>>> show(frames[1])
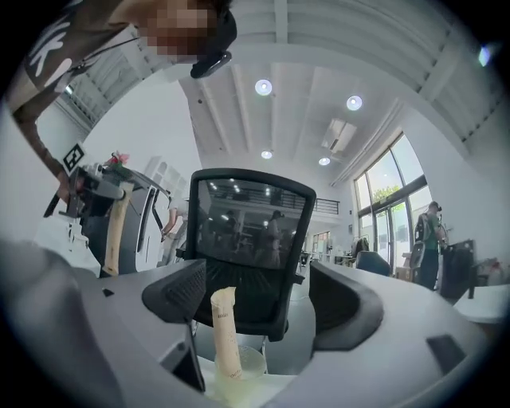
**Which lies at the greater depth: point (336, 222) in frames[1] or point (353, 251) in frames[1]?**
Point (336, 222) in frames[1]

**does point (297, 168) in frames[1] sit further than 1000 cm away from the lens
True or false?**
False

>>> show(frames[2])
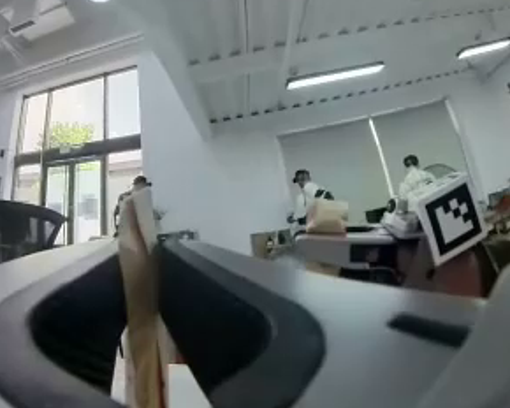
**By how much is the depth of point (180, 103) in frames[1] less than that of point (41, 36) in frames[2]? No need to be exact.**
134 cm

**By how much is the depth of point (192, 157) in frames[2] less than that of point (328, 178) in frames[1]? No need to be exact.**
148 cm

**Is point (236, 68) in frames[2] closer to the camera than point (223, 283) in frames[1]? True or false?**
False

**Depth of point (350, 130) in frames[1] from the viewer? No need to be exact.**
Approx. 343 cm

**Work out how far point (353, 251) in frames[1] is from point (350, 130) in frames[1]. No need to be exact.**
Approx. 449 cm

